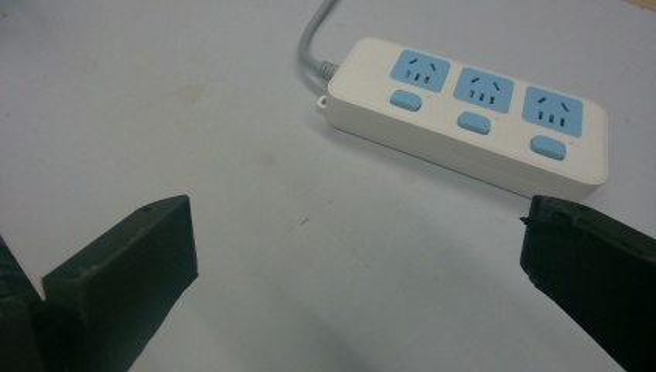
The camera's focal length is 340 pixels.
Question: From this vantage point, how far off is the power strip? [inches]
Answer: 7.6 in

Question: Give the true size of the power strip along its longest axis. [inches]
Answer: 6.5 in

